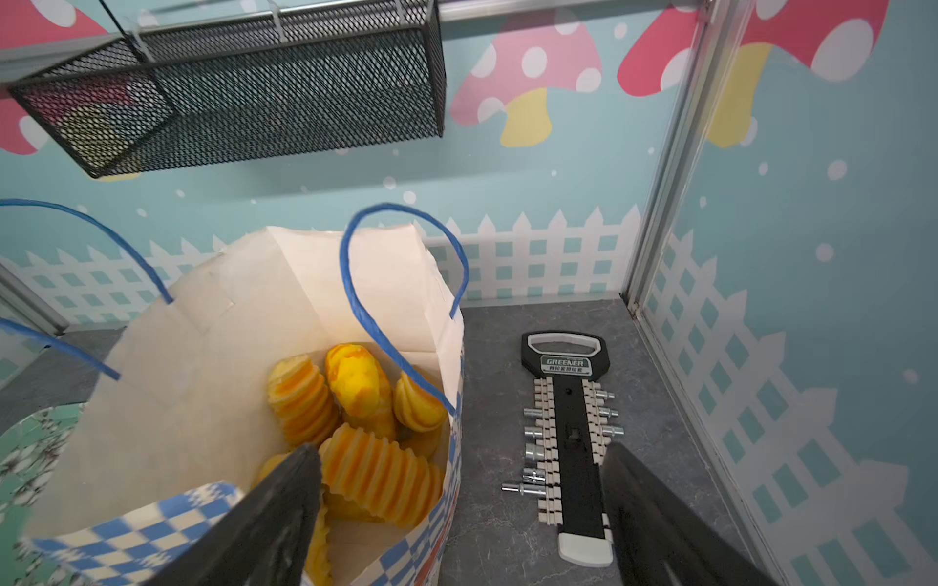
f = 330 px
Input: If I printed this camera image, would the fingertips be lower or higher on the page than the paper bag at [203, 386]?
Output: The fingertips are lower in the camera image.
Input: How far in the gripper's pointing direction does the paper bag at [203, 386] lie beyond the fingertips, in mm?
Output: 163 mm.
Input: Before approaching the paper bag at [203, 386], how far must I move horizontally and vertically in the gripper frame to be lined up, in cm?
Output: Go 22.8 cm left and 12.4 cm down.
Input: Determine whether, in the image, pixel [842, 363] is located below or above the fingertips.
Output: In the image, pixel [842, 363] is above the fingertips.
